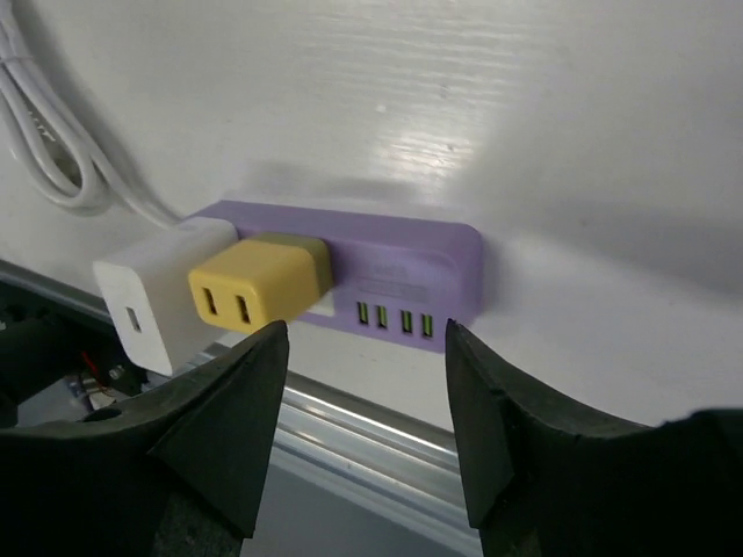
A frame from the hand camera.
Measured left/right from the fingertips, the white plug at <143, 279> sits 9cm to the left.
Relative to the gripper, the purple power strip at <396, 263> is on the right.
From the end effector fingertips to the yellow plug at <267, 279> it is 5cm.
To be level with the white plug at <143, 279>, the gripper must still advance 3cm.
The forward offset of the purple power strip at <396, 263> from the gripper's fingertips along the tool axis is 4cm.
